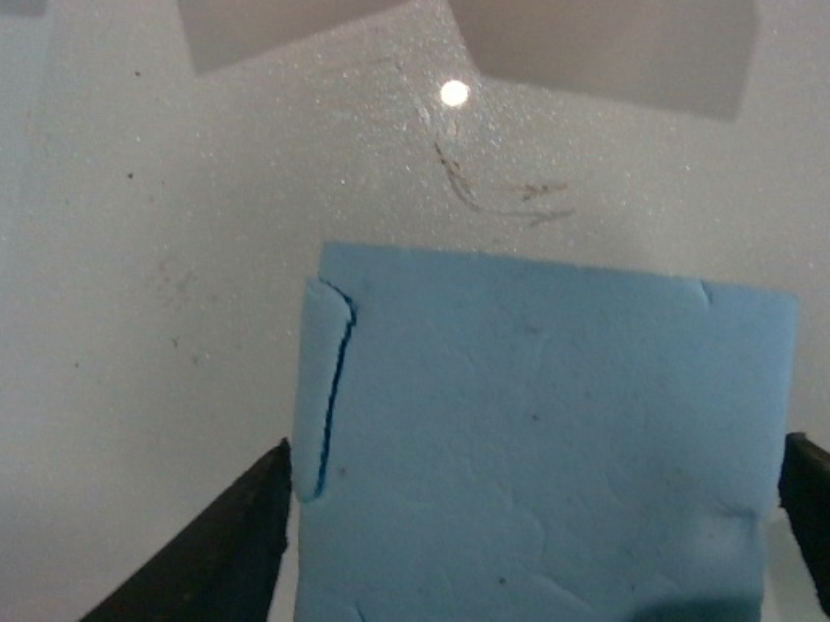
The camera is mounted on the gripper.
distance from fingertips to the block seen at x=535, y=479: 24 mm
